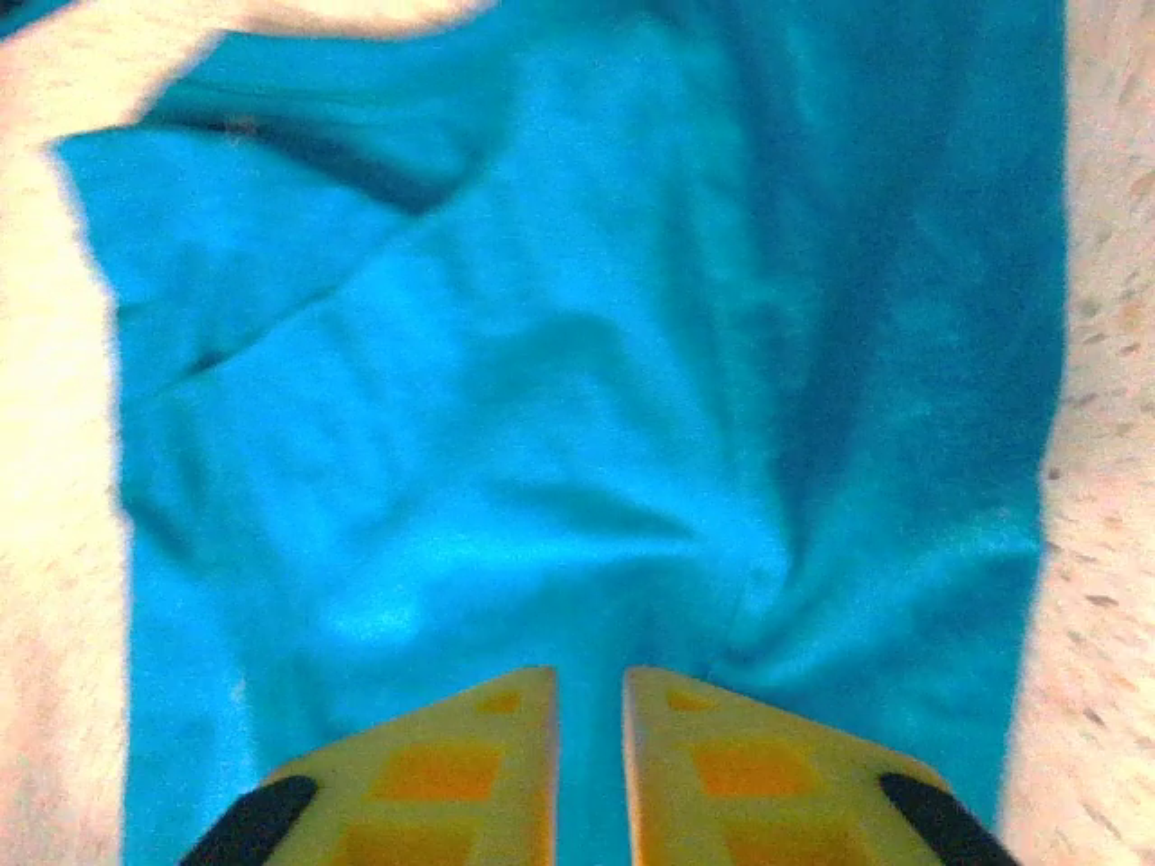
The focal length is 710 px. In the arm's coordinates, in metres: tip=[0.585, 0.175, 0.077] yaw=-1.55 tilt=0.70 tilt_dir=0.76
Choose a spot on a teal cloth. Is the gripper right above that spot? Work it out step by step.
Teal cloth: at (587, 338)
Spot straight below the gripper: (719, 624)
Error right in the picture ≈ -0.027 m
Error up in the picture ≈ 0.059 m
Picture right, in the arm's axes = (cos(yaw), sin(yaw)) = (cos(-1.55), sin(-1.55)) = (0.021, -1.000)
Picture up, in the arm's axes = (-sin(yaw), cos(yaw)) = (1.000, 0.021)
Move = error right · picture right + error up · picture up = -0.027 · (0.021, -1.000) + 0.059 · (1.000, 0.021) = (0.058, 0.028) m
Goal = tip + move = (0.585, 0.175) + (0.058, 0.028) = (0.643, 0.203) m
Distance to move = √(0.058² + 0.028²) = 0.064 m
Lined up (within 0.02 m)? 0.064 ≥ 0.02, so no
